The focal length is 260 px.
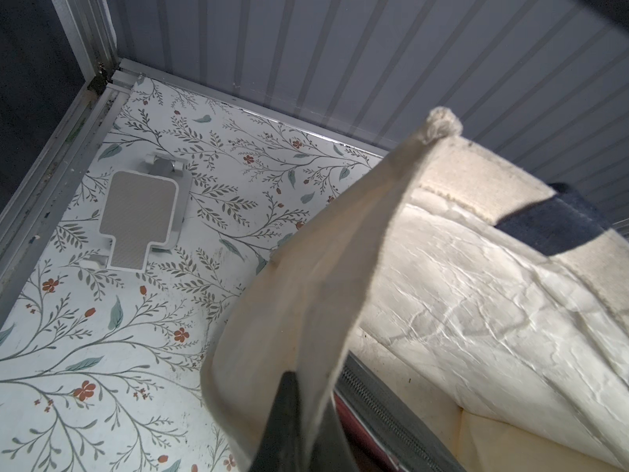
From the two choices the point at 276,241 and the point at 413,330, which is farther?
the point at 276,241

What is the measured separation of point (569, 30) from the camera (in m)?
0.378

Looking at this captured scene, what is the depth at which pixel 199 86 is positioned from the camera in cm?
43.1

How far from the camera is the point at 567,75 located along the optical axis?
431mm

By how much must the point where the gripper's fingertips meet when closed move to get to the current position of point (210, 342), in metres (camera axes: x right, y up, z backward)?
(-0.113, -0.063, -0.197)

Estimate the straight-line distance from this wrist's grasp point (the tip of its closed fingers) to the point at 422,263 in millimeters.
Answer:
120

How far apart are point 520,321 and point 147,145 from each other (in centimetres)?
44.3

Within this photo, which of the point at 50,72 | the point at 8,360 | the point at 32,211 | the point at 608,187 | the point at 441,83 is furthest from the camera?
the point at 608,187

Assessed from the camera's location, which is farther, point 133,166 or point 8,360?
point 133,166

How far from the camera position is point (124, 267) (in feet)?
0.829

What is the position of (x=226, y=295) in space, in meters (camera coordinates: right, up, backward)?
(-0.109, -0.068, -0.319)

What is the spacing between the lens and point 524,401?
0.765 ft

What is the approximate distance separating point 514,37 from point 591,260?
16.12 inches

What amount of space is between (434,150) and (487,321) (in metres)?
0.161

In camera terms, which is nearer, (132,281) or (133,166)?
(132,281)

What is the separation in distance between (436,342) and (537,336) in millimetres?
87

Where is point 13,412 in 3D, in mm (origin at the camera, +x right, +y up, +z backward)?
(-266, -146, -218)

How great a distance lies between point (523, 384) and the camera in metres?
0.220

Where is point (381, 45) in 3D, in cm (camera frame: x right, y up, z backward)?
(9.9, 26.5, -39.6)

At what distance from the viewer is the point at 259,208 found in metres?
0.383

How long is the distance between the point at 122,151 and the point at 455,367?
18.21 inches

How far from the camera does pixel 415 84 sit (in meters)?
0.449

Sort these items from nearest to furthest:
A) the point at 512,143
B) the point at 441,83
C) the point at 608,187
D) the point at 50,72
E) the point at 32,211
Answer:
the point at 32,211 < the point at 50,72 < the point at 441,83 < the point at 512,143 < the point at 608,187

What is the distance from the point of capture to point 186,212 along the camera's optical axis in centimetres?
34.1

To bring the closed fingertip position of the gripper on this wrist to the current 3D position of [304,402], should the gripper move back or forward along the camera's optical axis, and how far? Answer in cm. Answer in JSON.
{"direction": "back", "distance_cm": 2.2}

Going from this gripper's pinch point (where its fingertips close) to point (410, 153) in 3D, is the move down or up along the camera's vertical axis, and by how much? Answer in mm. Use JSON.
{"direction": "up", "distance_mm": 76}

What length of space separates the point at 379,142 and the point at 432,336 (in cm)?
40.8
